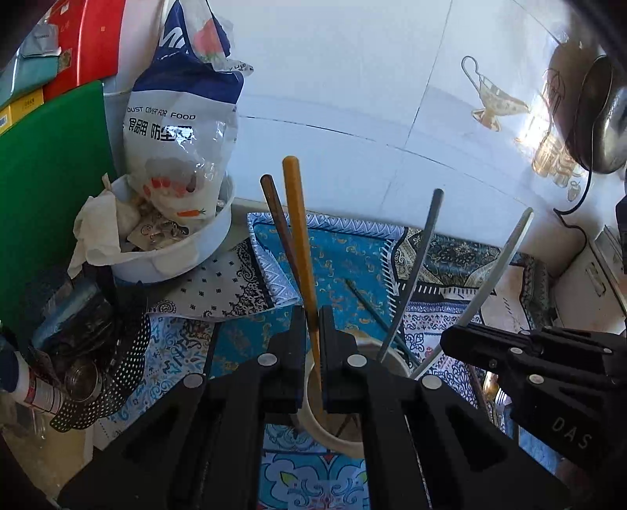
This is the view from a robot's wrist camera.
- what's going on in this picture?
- a black gripper is reaching over a cup of chopsticks on a counter covered with patterned cloth, with a plastic bag in a tub and other kitchen clutter around it.
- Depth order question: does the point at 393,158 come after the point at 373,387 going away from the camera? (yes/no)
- Yes.
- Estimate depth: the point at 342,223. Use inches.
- 12.9 in.
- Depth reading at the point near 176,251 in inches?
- 7.3 in.
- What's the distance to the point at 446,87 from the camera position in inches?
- 8.0 in.
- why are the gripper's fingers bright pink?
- they're not pink, they're black.
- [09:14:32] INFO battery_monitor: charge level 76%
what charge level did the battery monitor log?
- 76%
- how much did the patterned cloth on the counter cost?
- i can't tell what the cloth cost from a photo.
